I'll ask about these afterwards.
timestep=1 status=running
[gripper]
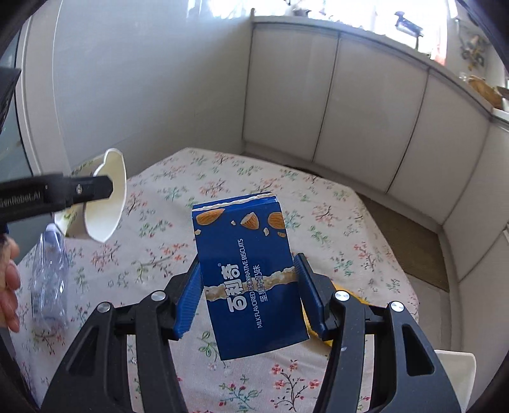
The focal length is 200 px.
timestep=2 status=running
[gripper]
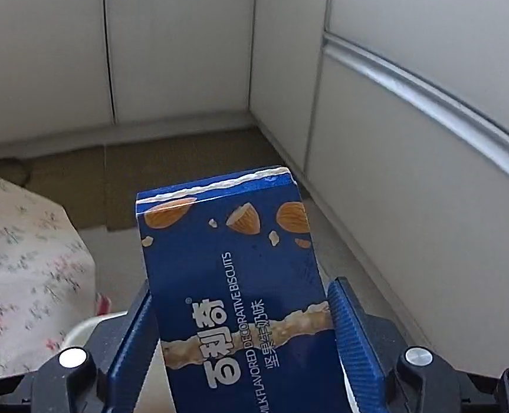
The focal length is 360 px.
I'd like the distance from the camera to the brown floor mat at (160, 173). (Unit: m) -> 0.919 m.
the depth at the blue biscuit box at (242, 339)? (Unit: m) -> 0.102 m.
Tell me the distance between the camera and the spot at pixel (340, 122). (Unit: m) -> 0.616 m.
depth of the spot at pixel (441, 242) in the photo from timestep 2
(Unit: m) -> 0.426 m.
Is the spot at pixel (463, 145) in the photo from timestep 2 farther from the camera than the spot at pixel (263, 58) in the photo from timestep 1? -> Nope.
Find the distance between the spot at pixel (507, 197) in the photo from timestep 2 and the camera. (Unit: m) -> 0.314 m.
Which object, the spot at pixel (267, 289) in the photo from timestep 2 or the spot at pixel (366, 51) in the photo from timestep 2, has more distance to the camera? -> The spot at pixel (366, 51) in the photo from timestep 2.
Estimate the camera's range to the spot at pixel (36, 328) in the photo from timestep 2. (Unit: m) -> 0.269 m.
